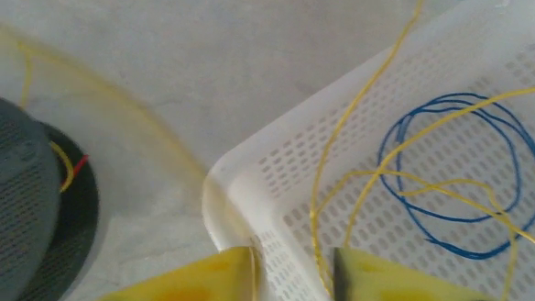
1. Bucketing x into two bins where bin 0 is the left half, which does the part of the white slotted basket located at (518, 37) fall in, column 1 or column 0?
column 1
2. Sweeping your eyes across from the right edge, would the white slotted basket located at (518, 37) be seen before or after the midpoint?
before
